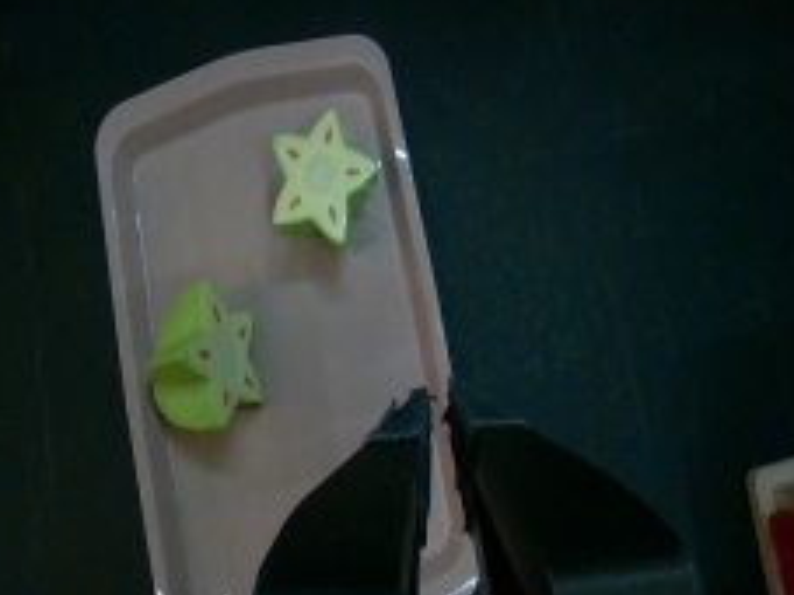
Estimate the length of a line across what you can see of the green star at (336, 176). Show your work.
Physical span: about 3.9 cm
Edge pixels: (288, 176), (376, 176)
Span in the image = 376 - 288 = 88 px
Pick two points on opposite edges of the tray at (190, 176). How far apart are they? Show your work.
Physical span: about 14.8 cm
Edge pixels: (123, 387), (441, 339)
Span in the image = sqrt((441 - 123)^2 + (387 - 339)^2) = 322 px
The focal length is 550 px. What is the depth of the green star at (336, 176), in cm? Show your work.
Depth = focal length * physical span / span in the image = 550 * 3.9 / 88 = 24.4 cm
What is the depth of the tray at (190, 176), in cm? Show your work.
Depth = focal length * physical span / span in the image = 550 * 14.8 / 322 = 25.3 cm
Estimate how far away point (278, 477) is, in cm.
25.4
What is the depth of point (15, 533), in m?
0.249
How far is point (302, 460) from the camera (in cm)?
25.6
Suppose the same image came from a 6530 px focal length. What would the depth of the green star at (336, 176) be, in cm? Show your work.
Depth = focal length * physical span / span in the image = 6530 * 3.9 / 88 = 289.4 cm
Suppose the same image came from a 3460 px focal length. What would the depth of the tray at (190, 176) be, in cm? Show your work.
Depth = focal length * physical span / span in the image = 3460 * 14.8 / 322 = 159.0 cm
